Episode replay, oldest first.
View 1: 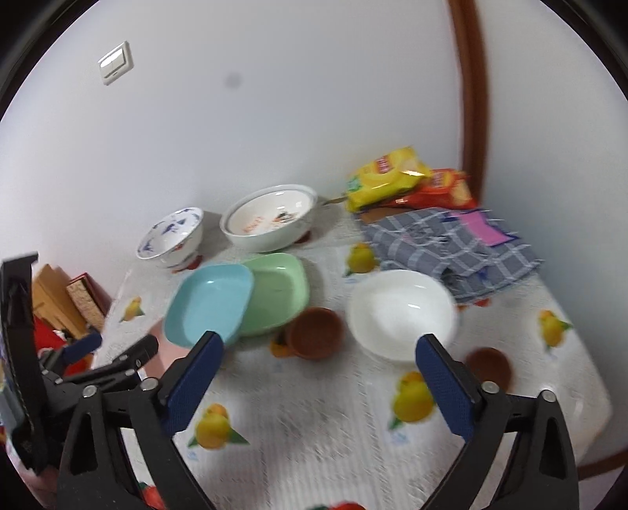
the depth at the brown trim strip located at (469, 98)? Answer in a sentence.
The image puts the brown trim strip located at (469, 98) at a depth of 402 millimetres.
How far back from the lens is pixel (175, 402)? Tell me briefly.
From the lens, pixel (175, 402) is about 62 millimetres away.
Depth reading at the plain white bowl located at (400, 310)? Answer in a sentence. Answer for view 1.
Looking through the camera, the plain white bowl located at (400, 310) is about 300 millimetres away.
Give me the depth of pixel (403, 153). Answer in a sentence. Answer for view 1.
The estimated depth of pixel (403, 153) from the camera is 433 millimetres.
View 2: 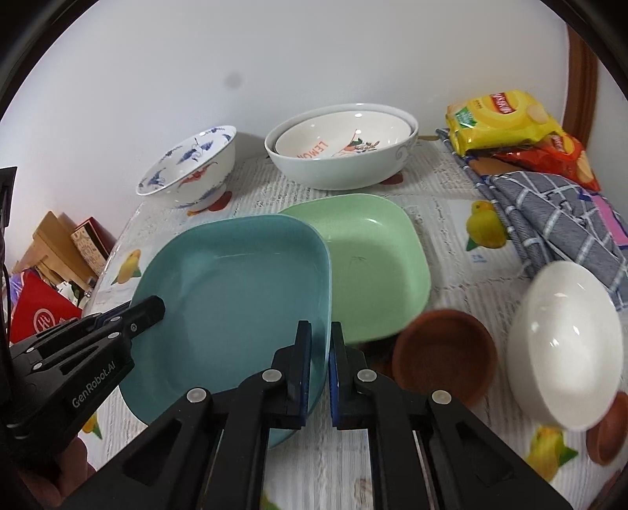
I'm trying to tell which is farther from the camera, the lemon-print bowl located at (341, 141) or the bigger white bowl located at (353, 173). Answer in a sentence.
Comparing the bigger white bowl located at (353, 173) and the lemon-print bowl located at (341, 141), the more distant object is the lemon-print bowl.
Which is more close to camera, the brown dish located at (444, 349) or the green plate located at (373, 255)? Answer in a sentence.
Of the two, the brown dish located at (444, 349) and the green plate located at (373, 255), the one nearest the camera is the brown dish.
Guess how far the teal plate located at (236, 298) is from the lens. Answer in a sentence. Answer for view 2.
Along the camera's viewing axis, the teal plate located at (236, 298) is 160 millimetres out.
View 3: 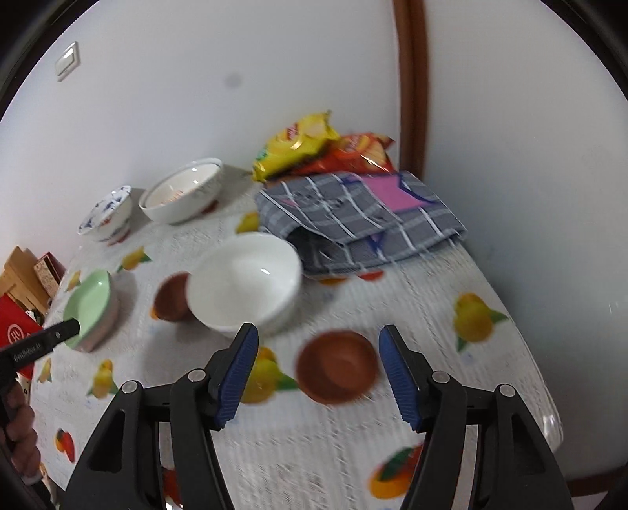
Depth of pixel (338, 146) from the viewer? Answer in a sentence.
From the viewpoint of this photo, pixel (338, 146) is 423 millimetres away.
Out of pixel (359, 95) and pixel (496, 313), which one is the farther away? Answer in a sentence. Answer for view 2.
Comparing pixel (496, 313) and pixel (359, 95), the more distant object is pixel (359, 95).
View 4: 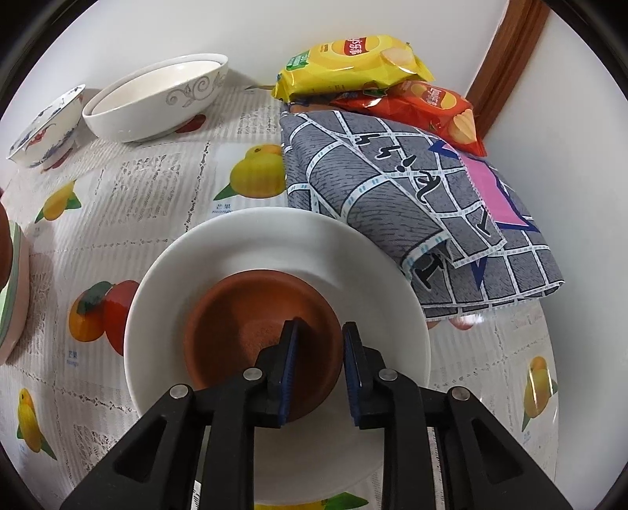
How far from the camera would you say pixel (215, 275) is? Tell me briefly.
The distance from the camera to pixel (215, 275) is 107 millimetres.
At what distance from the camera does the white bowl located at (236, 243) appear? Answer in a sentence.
Measured from the camera, the white bowl located at (236, 243) is 105 millimetres away.
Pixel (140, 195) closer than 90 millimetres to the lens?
no
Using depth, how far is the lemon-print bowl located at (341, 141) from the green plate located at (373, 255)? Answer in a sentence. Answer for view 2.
In the real scene, the lemon-print bowl located at (341, 141) and the green plate located at (373, 255) are separated by 219 millimetres, point to point.
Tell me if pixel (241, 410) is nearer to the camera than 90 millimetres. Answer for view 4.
yes
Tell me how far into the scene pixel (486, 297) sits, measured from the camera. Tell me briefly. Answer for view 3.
Along the camera's viewing axis, pixel (486, 297) is 246 millimetres out.
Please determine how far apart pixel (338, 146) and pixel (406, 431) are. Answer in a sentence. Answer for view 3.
Taking depth into account, pixel (338, 146) and pixel (406, 431) are 457 millimetres apart.
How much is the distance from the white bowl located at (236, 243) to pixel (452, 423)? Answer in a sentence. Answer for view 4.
Measured in 3D, the distance from the white bowl located at (236, 243) to pixel (452, 423) is 109 millimetres.
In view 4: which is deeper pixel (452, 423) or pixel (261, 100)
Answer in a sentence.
Checking pixel (452, 423) against pixel (261, 100), the farther from the camera turns out to be pixel (261, 100).
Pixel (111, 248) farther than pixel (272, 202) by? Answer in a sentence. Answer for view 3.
The camera's distance to pixel (111, 248) is greater than its distance to pixel (272, 202) by 104 millimetres.
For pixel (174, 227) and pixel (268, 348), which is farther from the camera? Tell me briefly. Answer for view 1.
For pixel (174, 227) versus pixel (268, 348), the deeper object is pixel (174, 227).
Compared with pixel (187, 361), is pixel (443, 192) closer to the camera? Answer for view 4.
no
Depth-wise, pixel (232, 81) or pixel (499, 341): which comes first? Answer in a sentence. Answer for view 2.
Between pixel (232, 81) and pixel (499, 341), the one more in the foreground is pixel (499, 341).
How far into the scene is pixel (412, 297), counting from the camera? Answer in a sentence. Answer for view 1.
From where the picture was taken, pixel (412, 297) is about 290 millimetres away.
